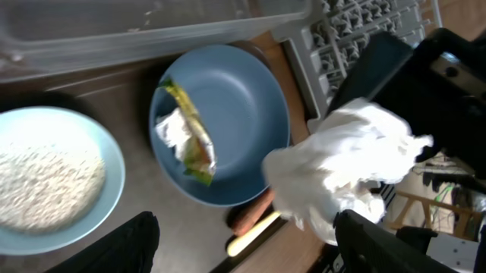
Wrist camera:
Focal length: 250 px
Question: I need the approach-axis distance from the fingertips to the yellow-green wrapper at (x=187, y=136).
Answer: The yellow-green wrapper at (x=187, y=136): 19 cm.

Question: Relative to the gripper, is the yellow-green wrapper at (x=187, y=136) on the left? Write 1 for yes and 0 for no.
Answer: 1

